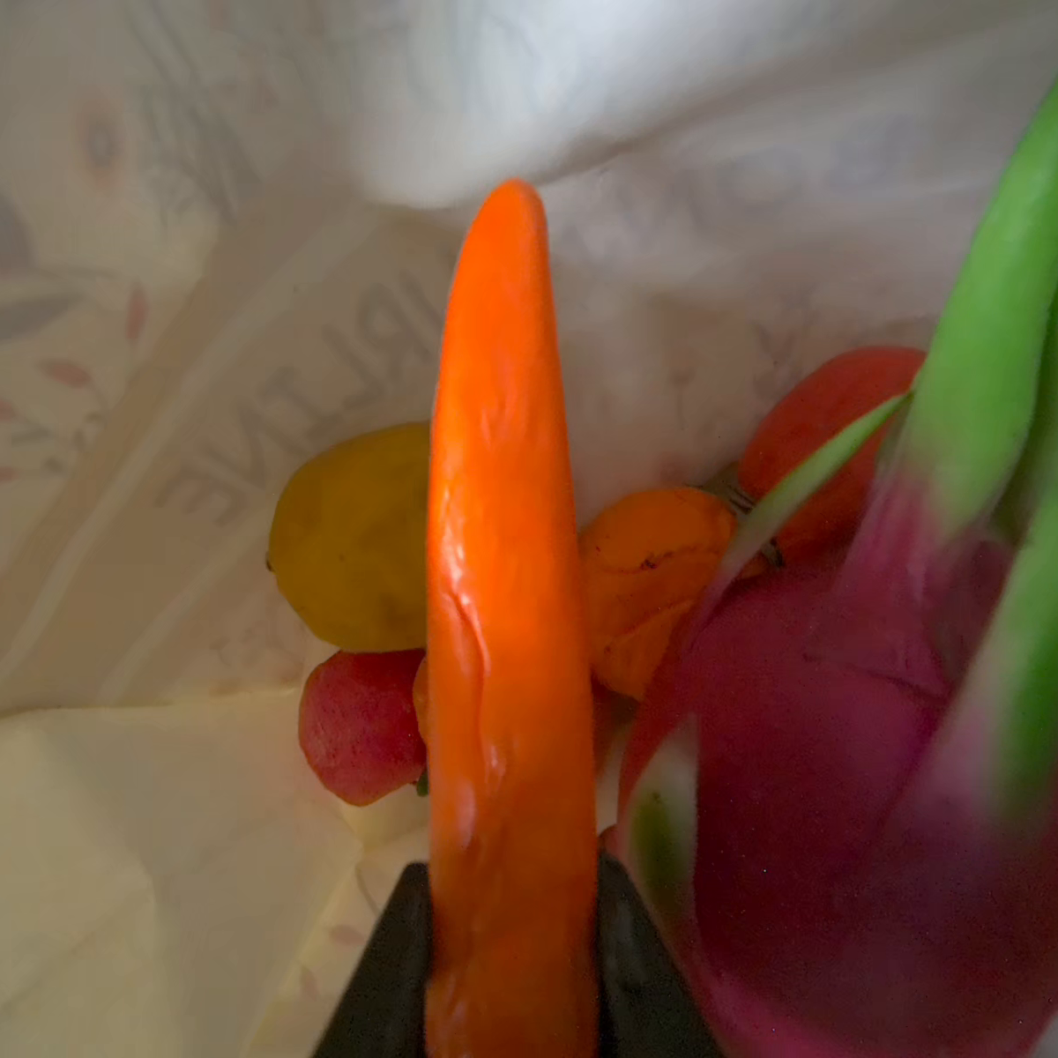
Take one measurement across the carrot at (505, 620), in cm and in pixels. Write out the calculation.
True span ≈ 2.2 cm
Edges: (427, 620), (584, 620)
Span in the image = 584 - 427 = 157 px
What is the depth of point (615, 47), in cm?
8.1
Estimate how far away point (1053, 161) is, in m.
0.084
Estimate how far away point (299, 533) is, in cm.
16.0
